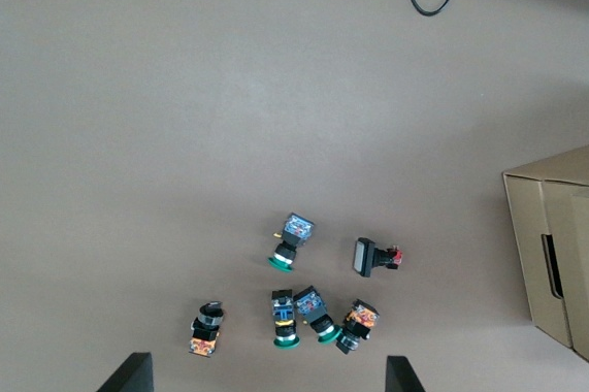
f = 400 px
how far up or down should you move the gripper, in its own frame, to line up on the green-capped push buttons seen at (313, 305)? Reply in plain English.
It's 106 mm down in the gripper's frame.
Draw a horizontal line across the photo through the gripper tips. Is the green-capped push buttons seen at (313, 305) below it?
No.
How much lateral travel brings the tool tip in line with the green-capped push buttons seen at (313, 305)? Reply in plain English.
Looks like 33 mm to the right.
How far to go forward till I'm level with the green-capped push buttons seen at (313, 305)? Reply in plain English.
About 383 mm.
